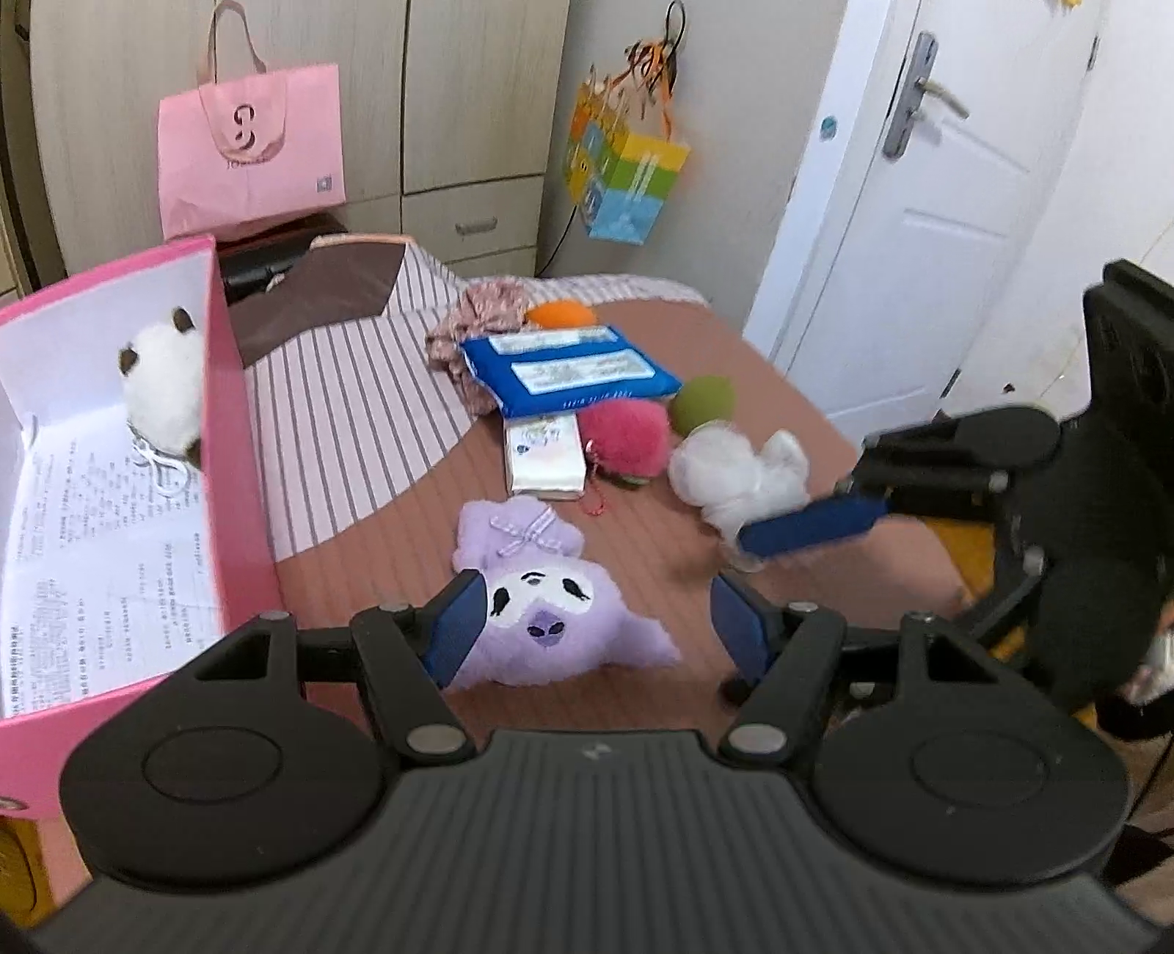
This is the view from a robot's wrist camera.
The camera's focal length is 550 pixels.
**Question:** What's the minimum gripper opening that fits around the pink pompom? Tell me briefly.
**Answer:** I'd estimate 0.051 m.

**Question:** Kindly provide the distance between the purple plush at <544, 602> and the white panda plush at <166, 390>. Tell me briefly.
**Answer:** They're about 0.244 m apart.

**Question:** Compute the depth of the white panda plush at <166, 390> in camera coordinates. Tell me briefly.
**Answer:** It's 0.242 m away.

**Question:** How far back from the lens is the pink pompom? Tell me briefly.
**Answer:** 0.310 m.

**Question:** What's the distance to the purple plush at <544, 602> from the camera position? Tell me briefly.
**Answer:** That's 0.225 m.

